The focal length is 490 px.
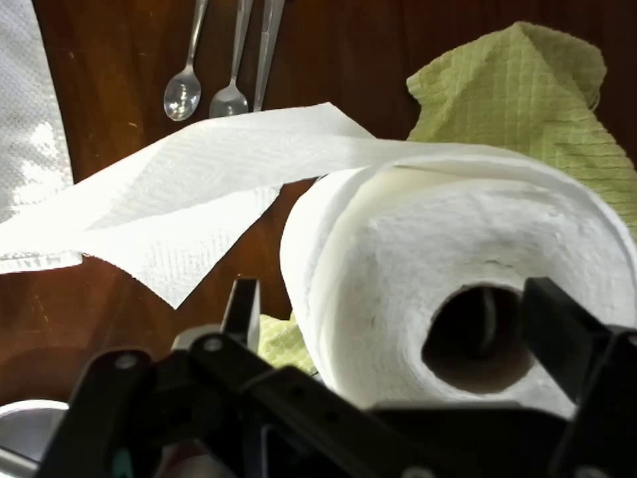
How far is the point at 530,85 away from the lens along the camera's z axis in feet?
1.36

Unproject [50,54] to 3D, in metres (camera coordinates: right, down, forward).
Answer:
(-0.238, -0.163, 0.424)

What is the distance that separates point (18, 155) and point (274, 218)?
240 mm

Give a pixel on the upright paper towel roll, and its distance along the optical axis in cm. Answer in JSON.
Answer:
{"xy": [456, 233], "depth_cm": 17.7}

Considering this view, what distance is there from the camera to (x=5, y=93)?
1.391 feet

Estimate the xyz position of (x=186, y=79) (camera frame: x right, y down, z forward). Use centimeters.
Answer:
(-11.8, -14.3, 43.4)

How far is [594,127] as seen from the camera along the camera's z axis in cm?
41.4

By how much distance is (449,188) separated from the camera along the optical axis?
172 mm

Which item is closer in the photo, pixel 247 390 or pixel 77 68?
pixel 247 390

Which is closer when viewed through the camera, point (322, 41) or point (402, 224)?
point (402, 224)

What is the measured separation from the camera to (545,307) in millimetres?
147

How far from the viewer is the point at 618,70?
18.66 inches

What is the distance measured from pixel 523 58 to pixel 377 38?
127 mm

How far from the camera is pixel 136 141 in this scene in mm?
445

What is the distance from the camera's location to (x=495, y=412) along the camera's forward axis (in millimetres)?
96

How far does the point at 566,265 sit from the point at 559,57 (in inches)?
12.94

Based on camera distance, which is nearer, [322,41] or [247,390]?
[247,390]

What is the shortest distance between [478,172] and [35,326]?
0.45m
